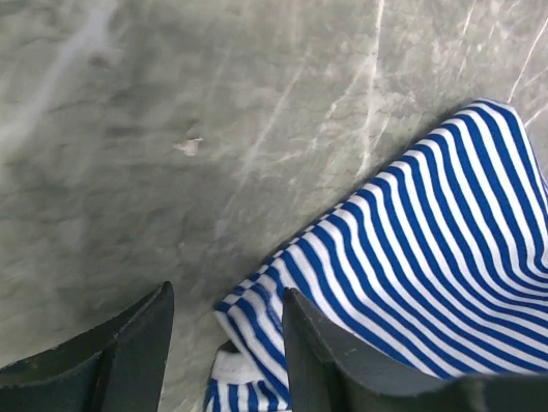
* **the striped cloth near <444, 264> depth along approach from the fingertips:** 4.7 cm
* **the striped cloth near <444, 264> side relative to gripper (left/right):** Right
